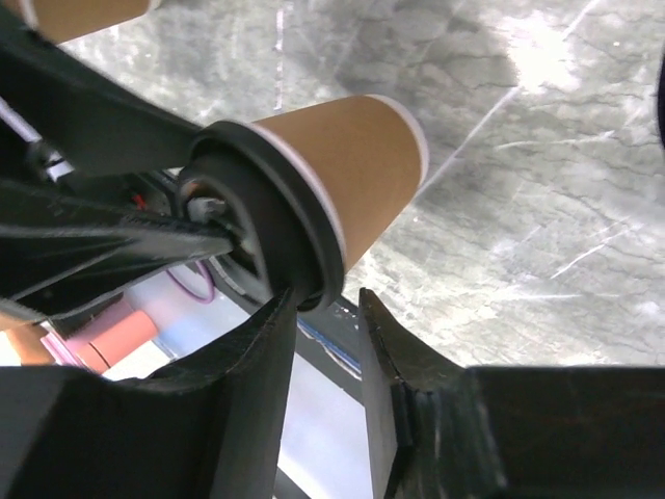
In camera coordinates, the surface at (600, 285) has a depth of 7.4 inches.
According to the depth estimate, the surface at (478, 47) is 6.7 inches from the camera.
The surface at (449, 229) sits 9.0 inches from the camera.
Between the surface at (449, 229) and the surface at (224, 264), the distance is 4.8 inches.
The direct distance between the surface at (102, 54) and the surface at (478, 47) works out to 14.4 inches.
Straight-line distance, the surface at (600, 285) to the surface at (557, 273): 0.7 inches.
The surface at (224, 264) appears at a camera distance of 7.1 inches.
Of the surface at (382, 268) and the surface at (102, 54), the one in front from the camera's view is the surface at (382, 268).
